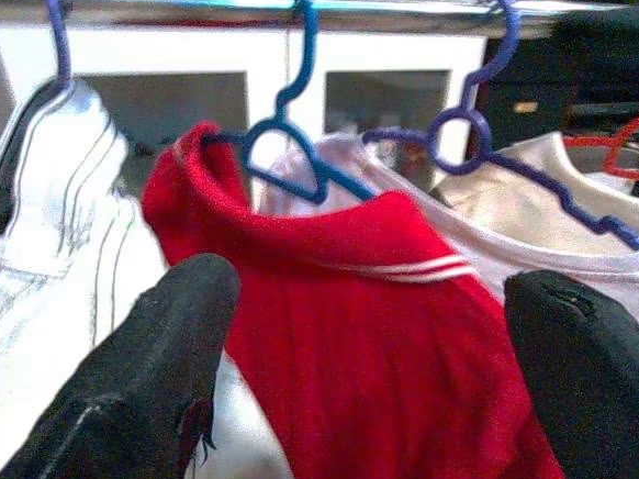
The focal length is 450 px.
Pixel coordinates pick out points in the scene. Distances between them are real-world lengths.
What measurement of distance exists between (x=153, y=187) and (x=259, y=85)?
454 millimetres

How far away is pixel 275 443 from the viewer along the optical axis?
168 millimetres

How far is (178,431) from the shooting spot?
2.74 inches

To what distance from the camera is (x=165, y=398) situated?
0.216 feet

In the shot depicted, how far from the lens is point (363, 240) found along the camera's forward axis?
0.199 m

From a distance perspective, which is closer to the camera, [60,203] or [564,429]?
[564,429]

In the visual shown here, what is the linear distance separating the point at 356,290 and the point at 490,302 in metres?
0.064

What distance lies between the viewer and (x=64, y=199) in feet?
0.593

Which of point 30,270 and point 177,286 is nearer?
point 177,286

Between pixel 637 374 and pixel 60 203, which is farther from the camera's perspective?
pixel 60 203

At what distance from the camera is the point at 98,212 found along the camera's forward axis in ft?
0.598

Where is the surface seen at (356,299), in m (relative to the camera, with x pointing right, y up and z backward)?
(0.018, -0.030, -0.218)

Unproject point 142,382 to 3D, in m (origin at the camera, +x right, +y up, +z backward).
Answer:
(-0.024, -0.020, -0.061)

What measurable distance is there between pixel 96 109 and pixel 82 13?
0.040 m

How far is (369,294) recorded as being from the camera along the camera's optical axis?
214 mm

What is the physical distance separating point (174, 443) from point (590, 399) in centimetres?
6.6

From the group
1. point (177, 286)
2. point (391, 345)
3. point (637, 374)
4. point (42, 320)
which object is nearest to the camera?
point (637, 374)

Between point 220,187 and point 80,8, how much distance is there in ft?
0.331

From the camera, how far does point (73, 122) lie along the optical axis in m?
0.197

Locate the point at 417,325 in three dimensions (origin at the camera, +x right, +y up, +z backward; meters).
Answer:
(0.045, -0.040, -0.202)

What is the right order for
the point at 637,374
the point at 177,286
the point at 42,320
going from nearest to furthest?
the point at 637,374 → the point at 177,286 → the point at 42,320

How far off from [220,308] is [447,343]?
133 mm

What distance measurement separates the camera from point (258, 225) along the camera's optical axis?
0.219 metres
